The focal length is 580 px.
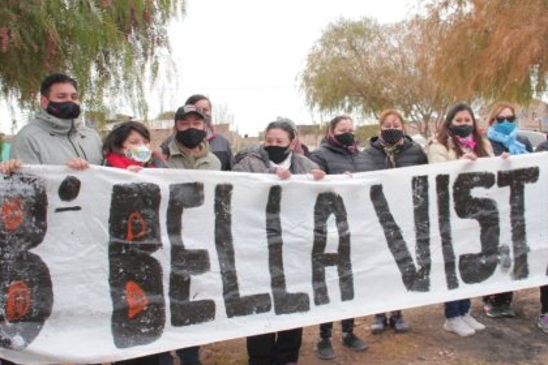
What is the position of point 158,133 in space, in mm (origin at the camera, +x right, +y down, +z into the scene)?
(-2667, -1128, 13516)

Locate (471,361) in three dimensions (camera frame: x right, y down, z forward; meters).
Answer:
(1.43, 1.30, 4.10)

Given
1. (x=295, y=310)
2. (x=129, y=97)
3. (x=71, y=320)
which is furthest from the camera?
(x=129, y=97)

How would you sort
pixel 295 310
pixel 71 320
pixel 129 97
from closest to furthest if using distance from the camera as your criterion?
pixel 71 320
pixel 295 310
pixel 129 97

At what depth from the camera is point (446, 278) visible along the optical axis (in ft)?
13.8

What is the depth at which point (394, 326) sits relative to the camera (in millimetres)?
4832

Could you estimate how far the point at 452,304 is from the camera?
464 cm

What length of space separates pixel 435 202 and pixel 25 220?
9.07 feet

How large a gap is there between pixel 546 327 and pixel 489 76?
7.15m

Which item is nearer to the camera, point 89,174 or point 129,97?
point 89,174

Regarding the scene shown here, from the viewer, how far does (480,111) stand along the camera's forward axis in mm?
16508

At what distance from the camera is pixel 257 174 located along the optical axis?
3821 millimetres

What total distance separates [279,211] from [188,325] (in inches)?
37.2

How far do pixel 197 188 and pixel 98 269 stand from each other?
0.76 meters

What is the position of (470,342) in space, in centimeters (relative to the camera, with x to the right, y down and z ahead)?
(155, 126, 447)

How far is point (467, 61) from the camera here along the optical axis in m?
11.2

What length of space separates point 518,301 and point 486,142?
5.65ft

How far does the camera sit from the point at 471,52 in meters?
11.2

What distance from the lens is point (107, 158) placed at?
350 cm

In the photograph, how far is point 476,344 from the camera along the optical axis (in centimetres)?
441

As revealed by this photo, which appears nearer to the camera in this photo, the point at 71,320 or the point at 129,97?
the point at 71,320

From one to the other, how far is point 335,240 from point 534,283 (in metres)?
1.67

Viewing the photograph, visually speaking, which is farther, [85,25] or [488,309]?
[488,309]
